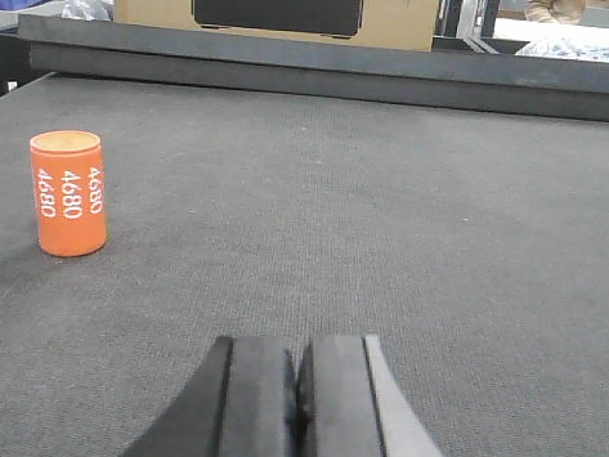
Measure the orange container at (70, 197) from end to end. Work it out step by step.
Actual size ~ 9.0 cm
Opposite edges: (64, 130), (76, 255)
Apparent size = sqrt((76 - 64)**2 + (255 - 130)**2) = 126 px
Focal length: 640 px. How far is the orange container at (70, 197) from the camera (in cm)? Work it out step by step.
Depth = focal length * actual size / apparent size = 640 * 9.0 / 126 = 45.7 cm
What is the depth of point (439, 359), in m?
0.375
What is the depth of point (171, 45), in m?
0.893
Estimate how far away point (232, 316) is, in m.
0.397
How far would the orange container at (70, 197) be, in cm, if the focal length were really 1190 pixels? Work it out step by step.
Depth = focal length * actual size / apparent size = 1190 * 9.0 / 126 = 85.0 cm
